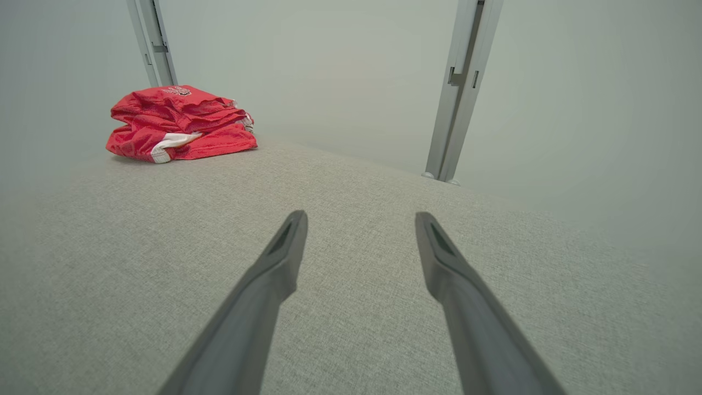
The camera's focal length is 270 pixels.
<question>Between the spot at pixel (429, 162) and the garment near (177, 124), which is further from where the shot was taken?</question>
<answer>The more distant is the spot at pixel (429, 162).</answer>
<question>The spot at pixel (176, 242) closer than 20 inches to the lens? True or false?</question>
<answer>True</answer>
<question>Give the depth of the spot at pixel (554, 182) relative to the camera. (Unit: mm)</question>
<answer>It's about 601 millimeters away.</answer>
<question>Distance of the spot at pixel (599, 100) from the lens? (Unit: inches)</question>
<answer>Roughly 19.8 inches from the viewpoint.</answer>
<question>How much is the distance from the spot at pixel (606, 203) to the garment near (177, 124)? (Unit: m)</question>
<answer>0.861 meters</answer>
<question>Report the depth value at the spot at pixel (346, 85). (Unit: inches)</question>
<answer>28.5 inches.</answer>
